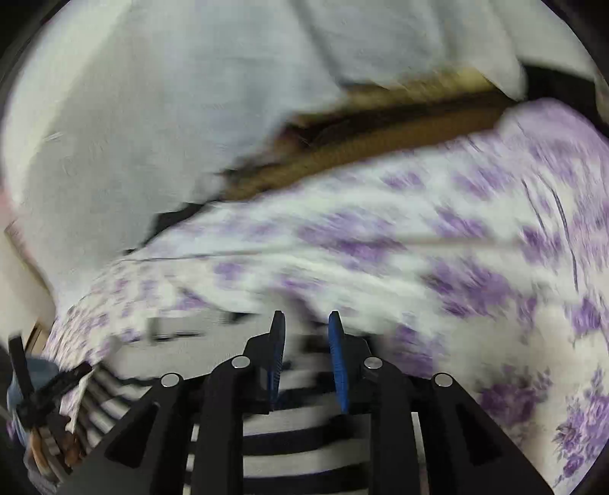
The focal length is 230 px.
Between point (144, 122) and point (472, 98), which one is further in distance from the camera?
point (144, 122)

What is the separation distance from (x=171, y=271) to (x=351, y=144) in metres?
0.383

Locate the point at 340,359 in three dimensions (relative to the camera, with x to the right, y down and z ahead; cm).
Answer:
(1.4, 4.0, 8.6)

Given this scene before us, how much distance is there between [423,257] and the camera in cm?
15.7

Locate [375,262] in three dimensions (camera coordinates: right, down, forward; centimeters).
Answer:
(5.4, 0.3, 17.9)

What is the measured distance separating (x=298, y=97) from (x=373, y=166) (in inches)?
7.50

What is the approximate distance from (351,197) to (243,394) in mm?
207

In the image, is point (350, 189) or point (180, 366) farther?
point (350, 189)

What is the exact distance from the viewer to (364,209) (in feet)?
0.669

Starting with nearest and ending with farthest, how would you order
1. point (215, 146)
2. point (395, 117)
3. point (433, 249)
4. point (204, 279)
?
point (433, 249) → point (204, 279) → point (395, 117) → point (215, 146)

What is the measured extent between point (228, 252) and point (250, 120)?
263 millimetres

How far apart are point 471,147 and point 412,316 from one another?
0.761 feet

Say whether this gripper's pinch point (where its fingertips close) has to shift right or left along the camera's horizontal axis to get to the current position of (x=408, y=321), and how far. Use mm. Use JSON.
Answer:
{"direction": "right", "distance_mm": 68}

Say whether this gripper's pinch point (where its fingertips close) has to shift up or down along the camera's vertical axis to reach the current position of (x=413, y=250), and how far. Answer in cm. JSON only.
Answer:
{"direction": "up", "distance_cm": 4.3}

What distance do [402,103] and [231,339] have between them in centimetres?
45.1

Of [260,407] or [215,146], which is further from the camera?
[215,146]

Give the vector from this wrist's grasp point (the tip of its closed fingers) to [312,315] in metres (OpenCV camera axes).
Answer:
(0.004, 0.007, 0.048)

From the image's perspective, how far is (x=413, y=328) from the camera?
13.8 cm

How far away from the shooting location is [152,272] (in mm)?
385

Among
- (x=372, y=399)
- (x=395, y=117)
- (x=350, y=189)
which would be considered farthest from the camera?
(x=395, y=117)

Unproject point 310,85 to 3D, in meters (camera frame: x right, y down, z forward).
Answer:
(0.007, -0.278, 0.299)

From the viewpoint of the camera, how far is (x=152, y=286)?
355 mm

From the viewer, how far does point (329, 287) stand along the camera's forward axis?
0.615ft

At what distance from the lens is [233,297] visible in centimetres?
23.4

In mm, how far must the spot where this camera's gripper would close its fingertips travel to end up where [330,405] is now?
53

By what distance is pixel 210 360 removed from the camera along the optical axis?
18.2cm

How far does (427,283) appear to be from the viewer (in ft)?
0.503
